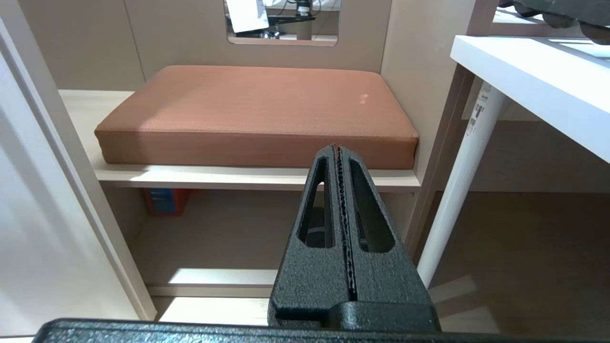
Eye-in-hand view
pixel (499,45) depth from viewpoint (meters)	0.437
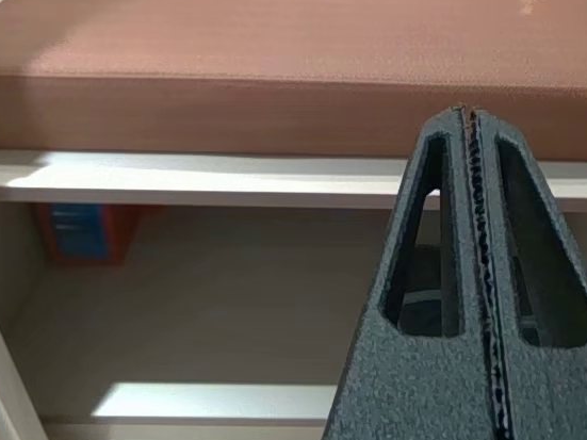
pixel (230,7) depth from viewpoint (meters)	0.751
